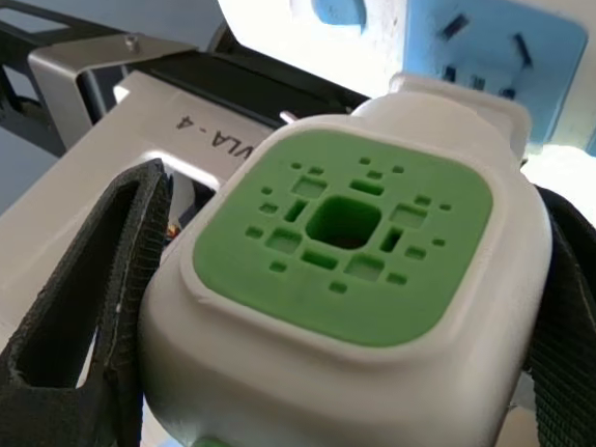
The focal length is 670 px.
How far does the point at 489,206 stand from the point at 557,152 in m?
0.067

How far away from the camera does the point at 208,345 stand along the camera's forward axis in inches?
3.40

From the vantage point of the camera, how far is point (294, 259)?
89 mm

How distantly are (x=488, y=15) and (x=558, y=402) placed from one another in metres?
0.079

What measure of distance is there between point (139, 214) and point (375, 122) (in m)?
0.042

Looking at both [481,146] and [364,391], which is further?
[481,146]

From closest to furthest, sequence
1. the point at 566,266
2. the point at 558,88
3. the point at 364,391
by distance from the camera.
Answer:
the point at 364,391 → the point at 566,266 → the point at 558,88

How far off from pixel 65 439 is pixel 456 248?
5.4 centimetres

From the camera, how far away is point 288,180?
0.323 feet

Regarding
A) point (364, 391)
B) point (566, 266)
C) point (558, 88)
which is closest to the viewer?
point (364, 391)

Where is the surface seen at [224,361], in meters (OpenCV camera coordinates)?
(-0.010, 0.018, 0.085)

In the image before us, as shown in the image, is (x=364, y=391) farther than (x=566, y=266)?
No

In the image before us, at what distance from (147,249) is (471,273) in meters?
0.049

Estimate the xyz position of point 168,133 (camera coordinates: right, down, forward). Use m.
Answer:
(-0.090, -0.062, 0.454)

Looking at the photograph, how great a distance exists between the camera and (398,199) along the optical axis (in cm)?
9.5

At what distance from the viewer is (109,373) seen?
0.270 ft

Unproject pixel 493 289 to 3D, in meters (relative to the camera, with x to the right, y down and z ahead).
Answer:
(0.026, 0.009, 0.088)

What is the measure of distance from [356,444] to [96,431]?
0.031 meters

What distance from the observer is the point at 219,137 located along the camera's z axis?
44.8 centimetres

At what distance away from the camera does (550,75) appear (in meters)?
0.137

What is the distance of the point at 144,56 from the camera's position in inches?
19.64

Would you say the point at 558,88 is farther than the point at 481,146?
Yes

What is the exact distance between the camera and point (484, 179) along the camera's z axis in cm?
9.7
